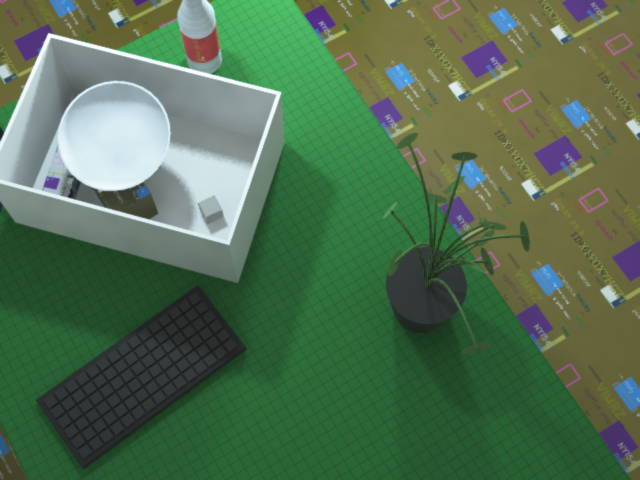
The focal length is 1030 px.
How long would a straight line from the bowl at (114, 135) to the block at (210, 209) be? About 0.19 m, straight-line.
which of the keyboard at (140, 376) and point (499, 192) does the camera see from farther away point (499, 192)
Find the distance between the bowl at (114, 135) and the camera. It's about 1.63 m away.
